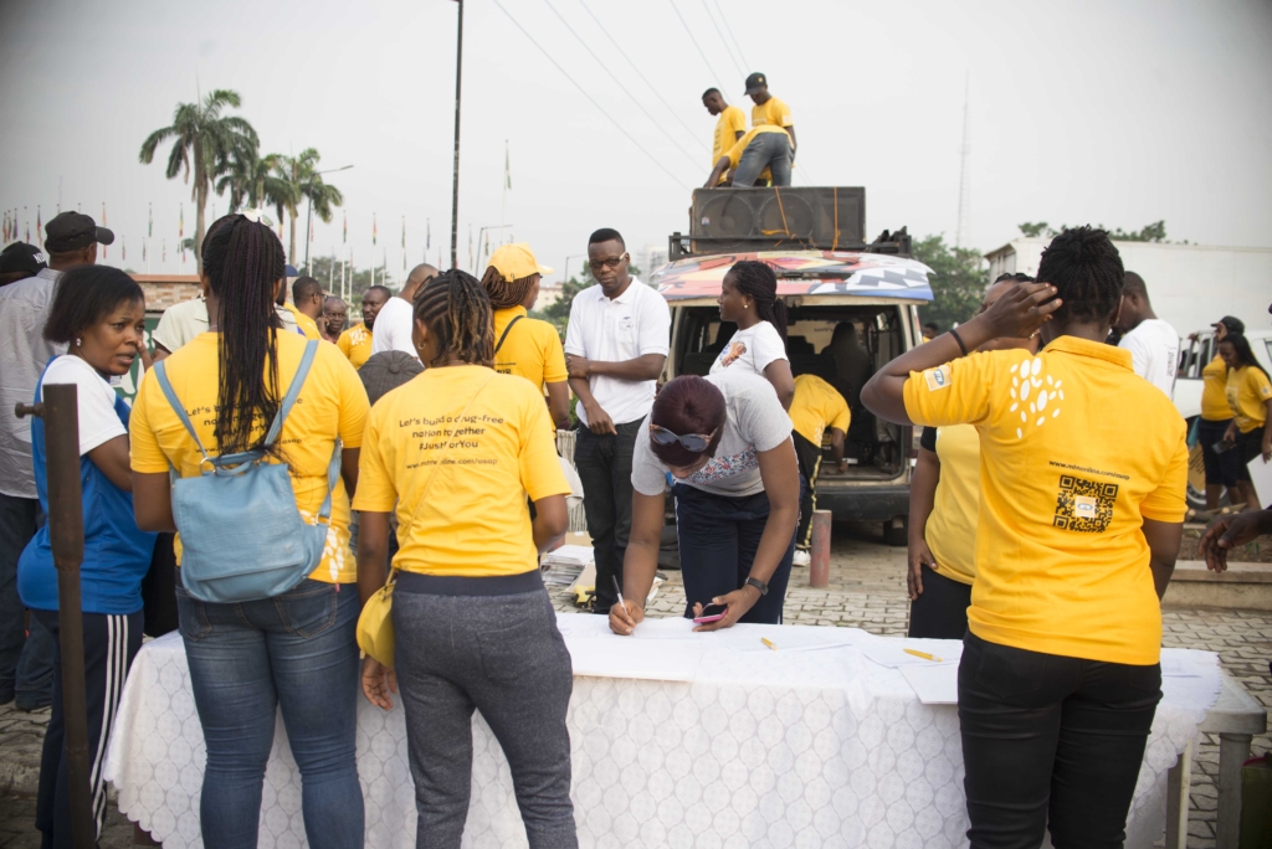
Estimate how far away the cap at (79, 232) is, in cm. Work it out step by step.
Edges: (44, 244), (113, 232)
Physical size: about 23.2 cm
Size in the image = sqrt((113 - 44)^2 + (244 - 232)^2) = 70 px
Focal length: about 1240 px
Distance from the camera = focal length * physical size / size in the image = 1240 * 23.2 / 70 = 411.0 cm
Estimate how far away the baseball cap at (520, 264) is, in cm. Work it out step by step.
Edges: (488, 262), (553, 270)
Physical size: about 22.2 cm
Size in the image = sqrt((553 - 488)^2 + (270 - 262)^2) = 65 px
Distance from the camera = focal length * physical size / size in the image = 1240 * 22.2 / 65 = 423.5 cm
